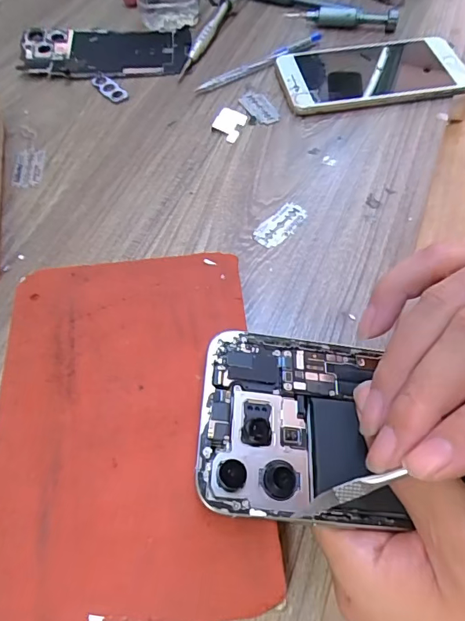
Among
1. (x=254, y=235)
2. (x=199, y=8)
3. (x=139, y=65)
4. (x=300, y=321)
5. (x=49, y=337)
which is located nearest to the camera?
(x=49, y=337)

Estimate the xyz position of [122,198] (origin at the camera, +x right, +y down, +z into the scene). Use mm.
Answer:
(-79, -80, 317)

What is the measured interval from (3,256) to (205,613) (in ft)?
0.79

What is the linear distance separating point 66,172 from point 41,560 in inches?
10.41

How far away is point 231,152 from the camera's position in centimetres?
33.9

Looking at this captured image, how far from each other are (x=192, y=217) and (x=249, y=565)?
216 mm

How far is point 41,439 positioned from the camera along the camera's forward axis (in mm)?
188

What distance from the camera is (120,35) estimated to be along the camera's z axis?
0.43 meters

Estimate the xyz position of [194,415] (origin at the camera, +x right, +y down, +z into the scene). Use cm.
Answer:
(-1.6, 4.5, 19.2)

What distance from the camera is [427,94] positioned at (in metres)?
0.36

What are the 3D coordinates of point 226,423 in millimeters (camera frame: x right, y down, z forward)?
(-2, 46, 180)

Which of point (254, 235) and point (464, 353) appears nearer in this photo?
point (464, 353)

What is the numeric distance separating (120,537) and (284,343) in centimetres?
10.4

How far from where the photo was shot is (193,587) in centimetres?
16.0

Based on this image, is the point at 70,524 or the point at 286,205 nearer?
the point at 70,524

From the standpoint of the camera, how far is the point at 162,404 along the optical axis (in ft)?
0.64

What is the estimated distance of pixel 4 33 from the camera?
42.1cm

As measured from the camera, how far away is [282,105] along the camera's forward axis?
1.194 feet

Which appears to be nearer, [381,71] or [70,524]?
[70,524]

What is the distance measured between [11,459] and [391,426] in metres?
0.15

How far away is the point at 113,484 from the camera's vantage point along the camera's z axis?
0.584ft

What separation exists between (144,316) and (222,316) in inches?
1.54

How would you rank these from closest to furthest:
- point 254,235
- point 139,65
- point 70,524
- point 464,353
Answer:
1. point 464,353
2. point 70,524
3. point 254,235
4. point 139,65
